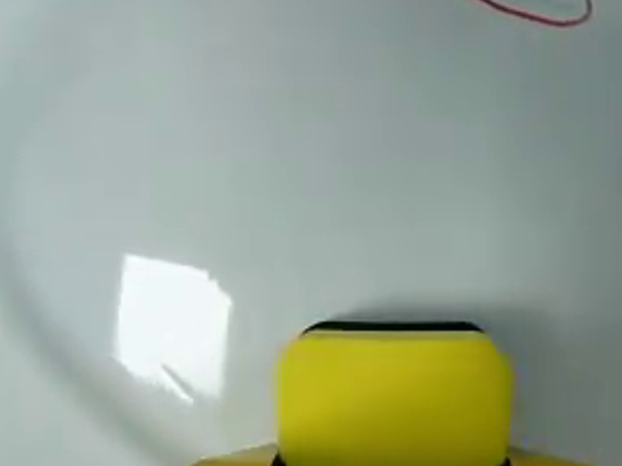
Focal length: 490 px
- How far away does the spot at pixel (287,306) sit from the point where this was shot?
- 5.0 inches
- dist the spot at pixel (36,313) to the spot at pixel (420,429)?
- 5.0 inches
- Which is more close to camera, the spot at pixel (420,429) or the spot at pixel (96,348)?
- The spot at pixel (420,429)
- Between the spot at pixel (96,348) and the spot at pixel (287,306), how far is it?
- 2.5 inches
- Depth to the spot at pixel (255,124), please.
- 5.1 inches
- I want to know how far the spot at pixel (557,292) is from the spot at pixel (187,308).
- 3.9 inches
